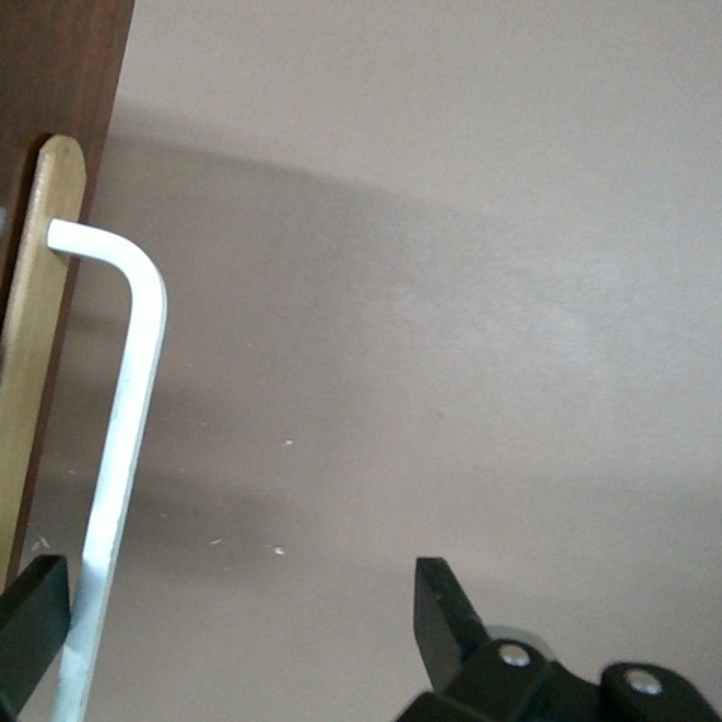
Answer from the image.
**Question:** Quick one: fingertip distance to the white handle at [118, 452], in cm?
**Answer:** 5.5 centimetres.

